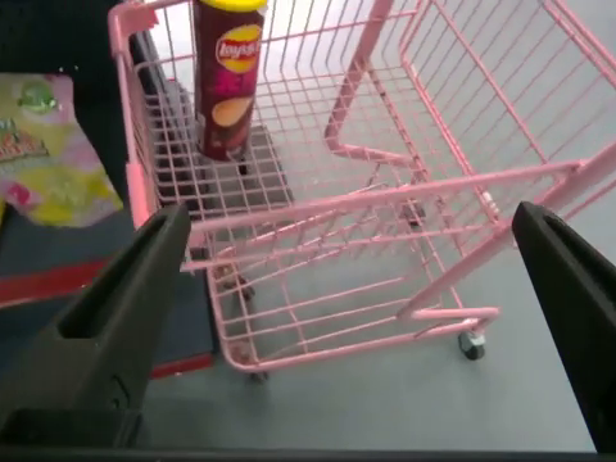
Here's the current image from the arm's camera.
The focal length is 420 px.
Depth order question: does the purple chip can at (226,71) come after pixel (222,320) going away from the camera? Answer: No
Pixel (89,82) vs pixel (533,401): is the first one farther from the camera? Answer: No
Estimate the extra distance from the camera to pixel (289,294) compared with pixel (84,223). (in cm) Answer: 45.7 cm
Find the depth of pixel (199,401). (in cm) Answer: 95.0 cm
the depth at pixel (397,353) (cm)? Answer: 103.3 cm
Now find how far pixel (397,353) is from the purple chip can at (226,71). (in cm) Answer: 82.8 cm
